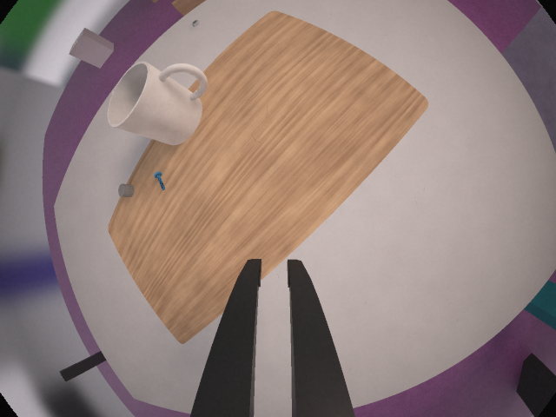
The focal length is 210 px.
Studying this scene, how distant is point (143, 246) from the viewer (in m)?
0.279

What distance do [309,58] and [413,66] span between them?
0.130 meters

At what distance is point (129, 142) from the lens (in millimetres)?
290

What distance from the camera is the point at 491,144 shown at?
14.5 centimetres

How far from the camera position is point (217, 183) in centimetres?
23.8

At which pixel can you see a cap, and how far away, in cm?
(126, 190), 26.8 cm

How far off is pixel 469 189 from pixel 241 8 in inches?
16.77

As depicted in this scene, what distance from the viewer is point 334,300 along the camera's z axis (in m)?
0.203

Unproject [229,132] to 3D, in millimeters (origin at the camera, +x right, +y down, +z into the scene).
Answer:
(-58, -91, 233)

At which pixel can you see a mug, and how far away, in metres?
[157, 102], 0.172 metres

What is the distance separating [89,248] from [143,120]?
40.4 cm

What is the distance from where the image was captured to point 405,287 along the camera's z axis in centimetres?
18.2

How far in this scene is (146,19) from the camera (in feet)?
4.303

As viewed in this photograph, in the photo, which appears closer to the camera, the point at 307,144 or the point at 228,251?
the point at 307,144

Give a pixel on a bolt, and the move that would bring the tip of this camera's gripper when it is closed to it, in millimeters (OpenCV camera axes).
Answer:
[157,176], offset (-167, -77, 131)

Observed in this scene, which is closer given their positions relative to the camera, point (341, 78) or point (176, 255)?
point (341, 78)

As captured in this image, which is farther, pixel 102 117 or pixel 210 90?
pixel 102 117

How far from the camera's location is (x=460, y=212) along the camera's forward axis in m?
0.163

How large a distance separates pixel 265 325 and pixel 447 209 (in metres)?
0.247

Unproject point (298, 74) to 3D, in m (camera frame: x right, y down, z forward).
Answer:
(0.024, -0.158, 0.209)
